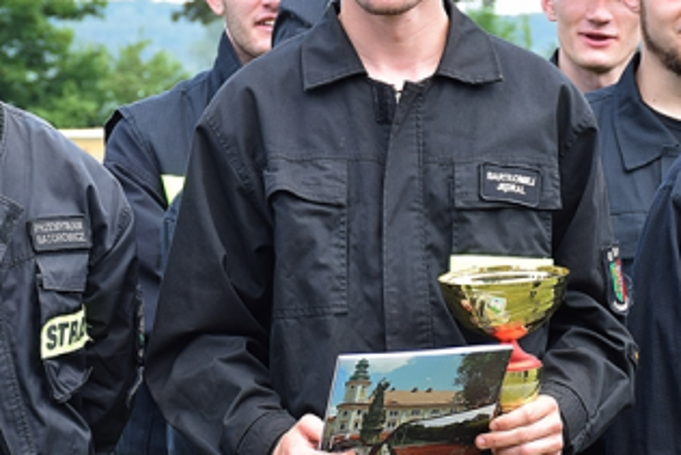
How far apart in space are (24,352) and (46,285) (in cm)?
16

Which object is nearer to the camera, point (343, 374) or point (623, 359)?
point (343, 374)

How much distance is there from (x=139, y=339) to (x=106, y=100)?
46473 millimetres

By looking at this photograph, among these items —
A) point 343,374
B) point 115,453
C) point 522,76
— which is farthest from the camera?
point 115,453

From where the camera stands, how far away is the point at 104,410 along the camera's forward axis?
3.87 m

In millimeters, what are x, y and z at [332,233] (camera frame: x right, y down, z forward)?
(-16, 14, 3389)

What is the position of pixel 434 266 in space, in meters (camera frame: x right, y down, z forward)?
(0.20, 0.08, 3.40)

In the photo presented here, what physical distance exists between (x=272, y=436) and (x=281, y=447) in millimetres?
65

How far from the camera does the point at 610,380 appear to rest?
353 cm

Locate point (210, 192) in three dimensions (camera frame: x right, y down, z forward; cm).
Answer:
(-28, -7, 350)

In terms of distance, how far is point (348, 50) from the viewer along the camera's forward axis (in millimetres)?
3542

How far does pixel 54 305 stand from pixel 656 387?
1400 millimetres

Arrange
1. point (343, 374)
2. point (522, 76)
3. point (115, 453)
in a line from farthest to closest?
1. point (115, 453)
2. point (522, 76)
3. point (343, 374)

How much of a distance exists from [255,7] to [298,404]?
6.18ft

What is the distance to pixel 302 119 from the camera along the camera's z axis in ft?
11.4

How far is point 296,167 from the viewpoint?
342 cm

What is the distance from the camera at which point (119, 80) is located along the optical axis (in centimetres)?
6094

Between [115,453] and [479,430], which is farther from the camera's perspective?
[115,453]

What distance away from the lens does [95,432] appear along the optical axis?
12.8 feet

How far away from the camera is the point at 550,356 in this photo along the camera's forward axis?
351 cm

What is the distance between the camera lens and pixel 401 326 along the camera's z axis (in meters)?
3.34

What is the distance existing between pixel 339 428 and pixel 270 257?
55cm
